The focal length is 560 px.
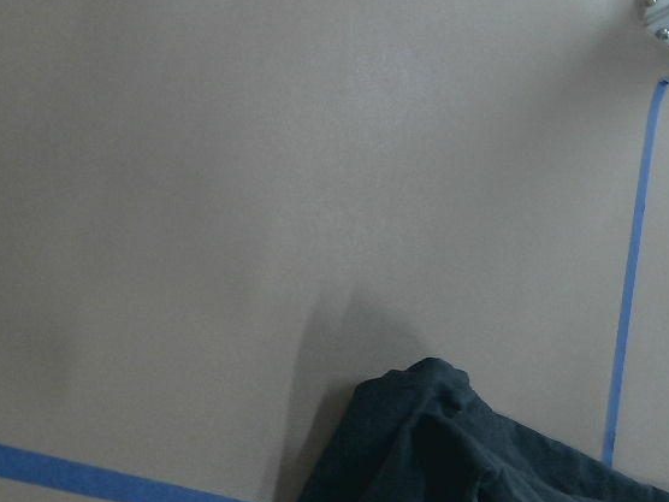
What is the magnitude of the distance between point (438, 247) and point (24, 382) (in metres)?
0.194

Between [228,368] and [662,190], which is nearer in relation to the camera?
[228,368]

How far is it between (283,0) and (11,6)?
0.376ft

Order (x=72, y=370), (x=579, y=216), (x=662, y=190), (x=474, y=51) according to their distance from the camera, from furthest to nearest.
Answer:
(x=662, y=190) > (x=579, y=216) > (x=474, y=51) > (x=72, y=370)

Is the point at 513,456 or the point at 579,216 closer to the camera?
the point at 513,456

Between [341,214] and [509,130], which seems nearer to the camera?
[341,214]

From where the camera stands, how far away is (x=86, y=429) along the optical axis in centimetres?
20.0

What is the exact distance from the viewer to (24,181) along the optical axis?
0.202 metres

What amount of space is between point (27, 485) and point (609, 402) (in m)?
0.311

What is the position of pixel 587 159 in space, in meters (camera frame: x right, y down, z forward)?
(0.163, -0.059, 0.359)

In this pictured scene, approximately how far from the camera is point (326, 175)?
264mm

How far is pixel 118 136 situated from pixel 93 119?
0.011 m

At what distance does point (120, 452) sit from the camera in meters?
0.205

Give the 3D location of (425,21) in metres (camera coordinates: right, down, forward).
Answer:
(0.050, -0.126, 0.307)

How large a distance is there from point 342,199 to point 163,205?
83mm

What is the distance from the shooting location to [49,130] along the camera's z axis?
0.684ft

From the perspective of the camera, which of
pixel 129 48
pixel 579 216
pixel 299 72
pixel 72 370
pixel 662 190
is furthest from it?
pixel 662 190

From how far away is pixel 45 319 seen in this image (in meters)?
0.199

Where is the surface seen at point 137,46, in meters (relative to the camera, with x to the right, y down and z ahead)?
(-0.080, -0.083, 0.229)

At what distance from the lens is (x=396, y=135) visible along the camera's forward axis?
287 millimetres

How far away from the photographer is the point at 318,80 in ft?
0.881

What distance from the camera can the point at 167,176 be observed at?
0.228 meters
